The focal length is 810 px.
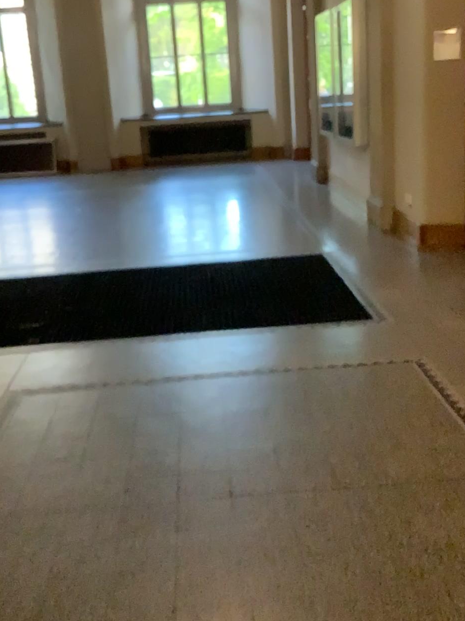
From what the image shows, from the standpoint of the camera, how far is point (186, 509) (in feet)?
9.64

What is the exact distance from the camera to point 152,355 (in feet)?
15.0

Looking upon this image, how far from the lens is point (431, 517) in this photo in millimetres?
2799

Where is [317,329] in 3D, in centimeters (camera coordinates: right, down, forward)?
(50, 11, 479)

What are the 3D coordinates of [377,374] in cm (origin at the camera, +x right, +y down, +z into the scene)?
(73, 32, 407)

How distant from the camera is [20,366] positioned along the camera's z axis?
14.7 ft

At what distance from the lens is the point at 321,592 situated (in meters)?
2.44

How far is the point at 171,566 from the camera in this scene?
2614 mm

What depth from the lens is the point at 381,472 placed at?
3118 millimetres

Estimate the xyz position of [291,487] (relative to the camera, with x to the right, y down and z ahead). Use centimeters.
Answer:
(22, 65, 305)

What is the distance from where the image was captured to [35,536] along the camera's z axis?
111 inches

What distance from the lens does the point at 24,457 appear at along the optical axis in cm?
343
